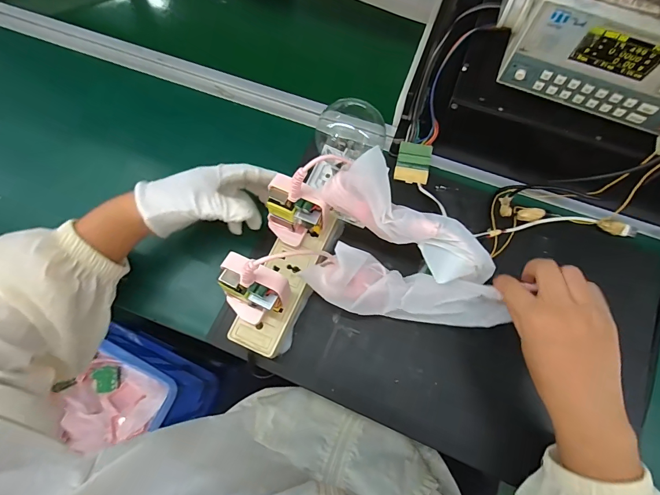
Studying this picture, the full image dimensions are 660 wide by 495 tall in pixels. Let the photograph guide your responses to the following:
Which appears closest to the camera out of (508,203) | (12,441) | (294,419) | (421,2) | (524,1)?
(12,441)

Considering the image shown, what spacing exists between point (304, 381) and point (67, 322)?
9.30 inches

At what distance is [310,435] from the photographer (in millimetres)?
467

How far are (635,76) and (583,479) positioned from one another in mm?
336

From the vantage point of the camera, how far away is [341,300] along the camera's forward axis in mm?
351

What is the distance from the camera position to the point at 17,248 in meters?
0.32

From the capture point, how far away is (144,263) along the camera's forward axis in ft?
1.52

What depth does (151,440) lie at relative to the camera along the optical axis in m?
0.33

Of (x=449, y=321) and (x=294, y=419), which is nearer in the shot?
(x=449, y=321)

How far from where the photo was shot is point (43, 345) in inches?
13.64

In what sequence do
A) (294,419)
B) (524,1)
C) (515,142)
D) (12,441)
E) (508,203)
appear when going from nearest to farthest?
(12,441) < (524,1) < (508,203) < (515,142) < (294,419)

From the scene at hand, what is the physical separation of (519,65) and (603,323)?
24.3cm

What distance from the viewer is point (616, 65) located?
299 mm

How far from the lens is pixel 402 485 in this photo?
1.431 feet

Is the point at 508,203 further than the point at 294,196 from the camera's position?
Yes

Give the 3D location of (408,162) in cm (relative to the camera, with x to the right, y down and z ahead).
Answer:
(9.9, -10.6, 44.2)

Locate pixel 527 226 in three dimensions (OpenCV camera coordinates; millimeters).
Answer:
(230, -25, 411)

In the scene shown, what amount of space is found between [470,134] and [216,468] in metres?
0.46

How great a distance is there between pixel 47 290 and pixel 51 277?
11mm

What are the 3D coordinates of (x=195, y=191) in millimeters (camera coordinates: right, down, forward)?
(-130, -55, 351)

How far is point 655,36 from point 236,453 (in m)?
0.52

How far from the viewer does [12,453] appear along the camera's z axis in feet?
0.90

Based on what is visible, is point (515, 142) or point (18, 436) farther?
point (515, 142)
